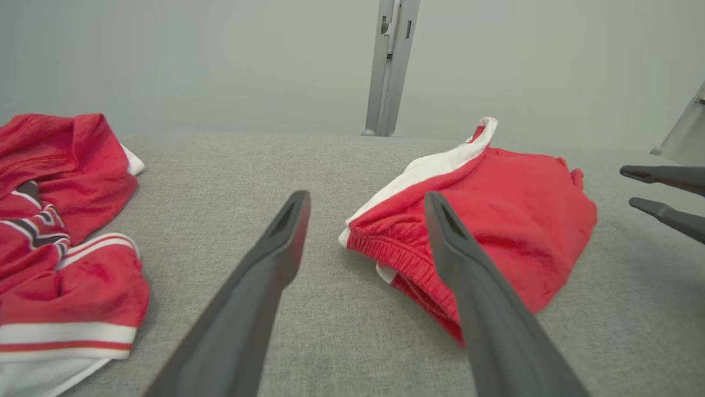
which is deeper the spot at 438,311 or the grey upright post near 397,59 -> Looks like the grey upright post near 397,59.
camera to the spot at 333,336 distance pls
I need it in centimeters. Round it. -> Maybe 17 centimeters.
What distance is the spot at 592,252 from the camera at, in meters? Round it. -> The camera is 0.25 meters from the spot at 592,252.
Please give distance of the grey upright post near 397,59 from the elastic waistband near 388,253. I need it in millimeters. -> About 573 millimeters apart.
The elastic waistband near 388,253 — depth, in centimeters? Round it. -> Close to 18 centimeters.
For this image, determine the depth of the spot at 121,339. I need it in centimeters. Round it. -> Approximately 15 centimeters.
